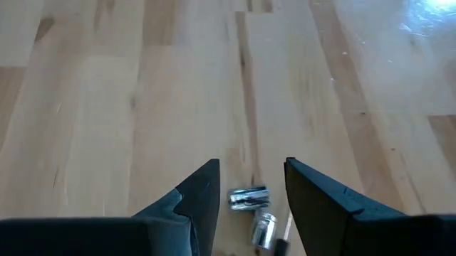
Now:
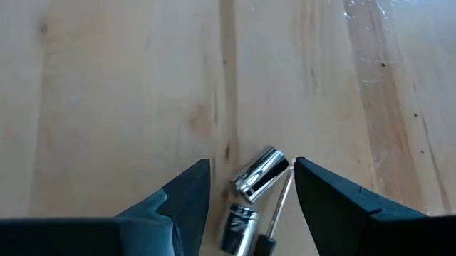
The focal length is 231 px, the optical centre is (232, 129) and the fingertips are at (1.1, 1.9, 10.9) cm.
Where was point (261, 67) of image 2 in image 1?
[274, 121]
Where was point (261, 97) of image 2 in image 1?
[275, 142]
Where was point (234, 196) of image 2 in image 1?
[258, 212]
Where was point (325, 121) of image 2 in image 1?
[323, 156]
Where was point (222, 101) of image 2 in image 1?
[247, 146]
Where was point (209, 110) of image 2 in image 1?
[239, 152]
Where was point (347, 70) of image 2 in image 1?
[336, 119]
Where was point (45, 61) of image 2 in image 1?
[135, 123]
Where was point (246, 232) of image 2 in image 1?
[268, 229]
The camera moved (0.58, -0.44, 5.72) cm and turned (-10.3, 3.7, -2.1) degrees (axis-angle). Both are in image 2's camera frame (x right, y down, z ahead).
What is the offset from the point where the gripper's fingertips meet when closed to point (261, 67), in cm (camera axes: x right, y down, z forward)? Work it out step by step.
Same point in image 1: (274, 121)
Lens distortion: small
With the camera's turn undone = (274, 121) rotated by (10.3, -3.7, 2.1) degrees = (261, 80)
Shift in y = 80 - 67 = 13 px
Pixels from centre = 80 - 129 = -49 px
Depth = (focal length * move down - pixels from centre * move ahead) / shift = (231 * (-0.44) - (-49) * 5.72) / 13 = (-101.64 - (-280.28)) / 13 = 178.64 / 13 = 13.7 cm
Right of the camera = (x - centre x) * depth / focal length = (261 - 232) * 13.7 / 231 = 1.7 cm
Down from the camera = (y - centre y) * depth / focal length = (67 - 129) * 13.7 / 231 = -3.7 cm
Offset = (right, down, depth) - fingertips = (1.7, -3.7, 13.7) - (1.1, 1.9, 10.9) = (0.6, -5.6, 2.8) cm
Would closing now pinch that exact spot? no
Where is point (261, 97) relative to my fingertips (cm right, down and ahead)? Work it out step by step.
Same point in image 1: (275, 142)
Lens distortion: small
With the camera's turn undone = (275, 142) rotated by (10.3, -3.7, 2.1) degrees = (260, 102)
Shift in y = 102 - 97 = 5 px, too small to triangulate
Depth ~ 13.1 cm
Right of the camera = (x - centre x) * depth / focal length = (261 - 232) * 13.1 / 231 = 1.6 cm
Down from the camera = (y - centre y) * depth / focal length = (97 - 129) * 13.1 / 231 = -1.8 cm
Offset = (right, down, depth) - fingertips = (1.6, -1.8, 13.1) - (1.1, 1.9, 10.9) = (0.5, -3.7, 2.2) cm
Would closing now pinch that exact spot? no
